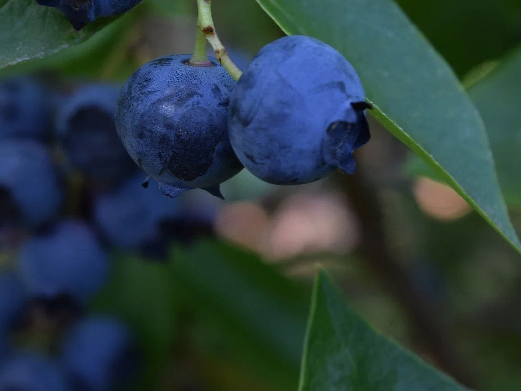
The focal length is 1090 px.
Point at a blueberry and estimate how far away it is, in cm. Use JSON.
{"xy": [297, 112], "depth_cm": 10.9}
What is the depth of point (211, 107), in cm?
11.7
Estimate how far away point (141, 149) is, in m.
0.117
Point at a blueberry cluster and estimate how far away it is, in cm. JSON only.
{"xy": [181, 91], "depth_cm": 11.6}
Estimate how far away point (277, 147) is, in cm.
10.8
